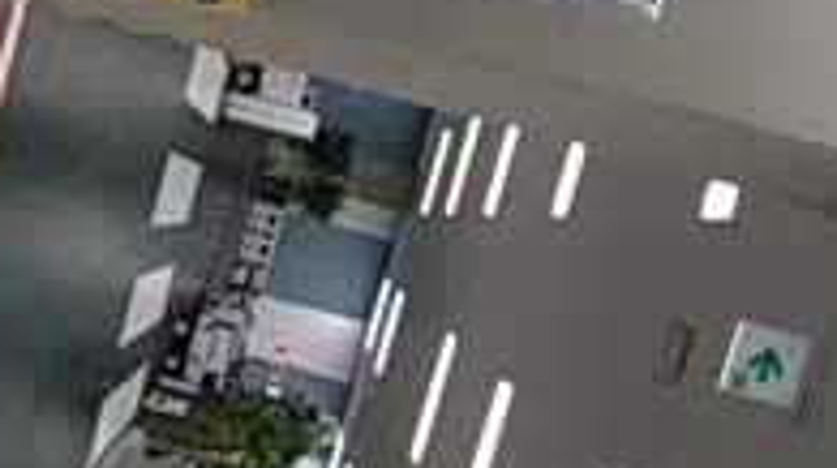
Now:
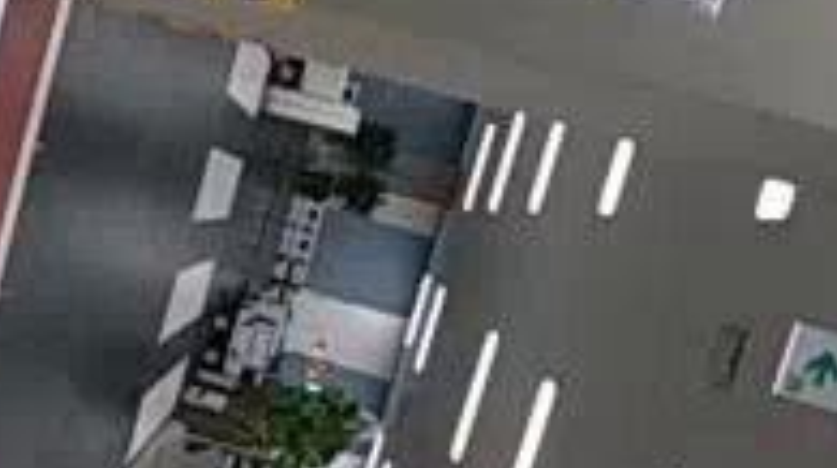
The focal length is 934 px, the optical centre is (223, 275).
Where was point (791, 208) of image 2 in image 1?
[735, 209]
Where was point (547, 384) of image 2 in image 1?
[503, 384]
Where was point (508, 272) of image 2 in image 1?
[465, 275]
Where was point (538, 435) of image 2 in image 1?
[495, 435]
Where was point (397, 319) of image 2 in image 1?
[357, 323]
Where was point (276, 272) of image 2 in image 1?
[236, 277]
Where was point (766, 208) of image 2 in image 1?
[711, 209]
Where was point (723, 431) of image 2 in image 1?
[672, 428]
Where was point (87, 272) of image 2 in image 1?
[45, 278]
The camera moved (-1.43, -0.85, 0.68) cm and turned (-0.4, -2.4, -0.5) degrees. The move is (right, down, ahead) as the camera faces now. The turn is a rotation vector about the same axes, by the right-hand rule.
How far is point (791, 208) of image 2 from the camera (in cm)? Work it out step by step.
Match in image 1: (735, 209)
Lens distortion: small
Corrected for the turn = (735, 209) rotated by (0.4, 2.4, 0.5) degrees = (788, 206)
Disparity in x = 788 − 791 = -3 px, too small to triangulate
Depth ≈ 358.6 cm
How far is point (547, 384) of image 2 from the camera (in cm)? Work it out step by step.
Match in image 1: (503, 384)
Lens distortion: small
Corrected for the turn = (503, 384) rotated by (0.4, 2.4, 0.5) degrees = (545, 381)
Disparity in y = 381 − 384 = -3 px, too small to triangulate
Depth ≈ 632.4 cm
